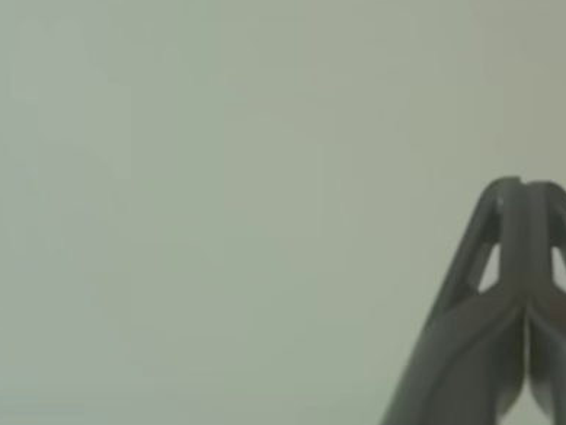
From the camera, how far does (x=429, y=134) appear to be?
2.689 feet

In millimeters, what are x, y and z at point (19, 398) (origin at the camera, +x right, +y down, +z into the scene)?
(-353, 255, 1168)

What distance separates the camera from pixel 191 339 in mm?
1056

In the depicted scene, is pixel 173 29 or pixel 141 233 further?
pixel 141 233

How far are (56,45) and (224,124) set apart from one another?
189 mm

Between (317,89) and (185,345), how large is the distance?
16.95 inches

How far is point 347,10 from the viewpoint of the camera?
76.0cm

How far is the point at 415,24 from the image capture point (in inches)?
29.57

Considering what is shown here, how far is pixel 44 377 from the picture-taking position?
113.7cm

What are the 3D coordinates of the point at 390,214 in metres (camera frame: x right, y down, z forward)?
(0.129, 0.004, 0.892)

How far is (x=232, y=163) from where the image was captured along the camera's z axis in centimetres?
88.9

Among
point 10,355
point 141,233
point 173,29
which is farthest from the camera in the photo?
point 10,355

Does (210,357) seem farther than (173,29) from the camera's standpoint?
Yes

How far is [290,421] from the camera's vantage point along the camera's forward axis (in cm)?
112.0

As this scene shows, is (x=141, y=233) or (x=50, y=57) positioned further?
(x=141, y=233)

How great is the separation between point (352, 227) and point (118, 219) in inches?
11.03

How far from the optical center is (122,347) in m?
1.083

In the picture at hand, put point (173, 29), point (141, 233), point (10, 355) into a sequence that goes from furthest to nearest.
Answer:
1. point (10, 355)
2. point (141, 233)
3. point (173, 29)

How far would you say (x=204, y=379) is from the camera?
1094 mm

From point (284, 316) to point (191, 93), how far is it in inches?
13.04

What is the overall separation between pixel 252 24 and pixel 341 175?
8.06 inches

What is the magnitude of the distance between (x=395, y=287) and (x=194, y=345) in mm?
288

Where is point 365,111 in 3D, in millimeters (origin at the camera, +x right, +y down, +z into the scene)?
(91, -115, 820)
